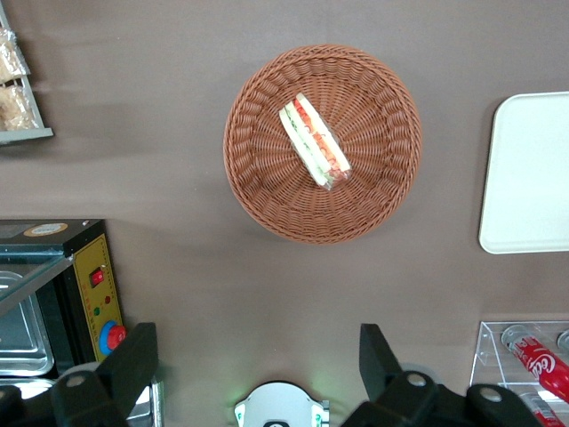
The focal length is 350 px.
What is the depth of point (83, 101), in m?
0.551
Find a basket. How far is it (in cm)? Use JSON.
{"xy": [258, 178], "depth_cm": 56.9}
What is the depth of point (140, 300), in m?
0.666
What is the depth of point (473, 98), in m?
0.534
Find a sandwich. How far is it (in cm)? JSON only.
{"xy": [313, 141], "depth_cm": 46.9}
